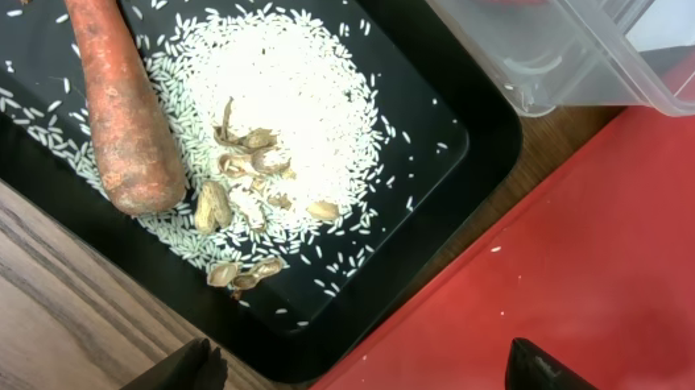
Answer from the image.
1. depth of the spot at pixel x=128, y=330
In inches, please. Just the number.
9.2
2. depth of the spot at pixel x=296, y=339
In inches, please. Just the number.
9.7
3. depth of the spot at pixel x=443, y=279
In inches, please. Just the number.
10.3
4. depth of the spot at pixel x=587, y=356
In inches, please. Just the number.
11.6
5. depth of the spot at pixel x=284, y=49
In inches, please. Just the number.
9.1
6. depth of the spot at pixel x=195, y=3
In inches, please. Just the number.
8.7
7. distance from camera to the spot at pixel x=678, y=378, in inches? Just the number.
12.4
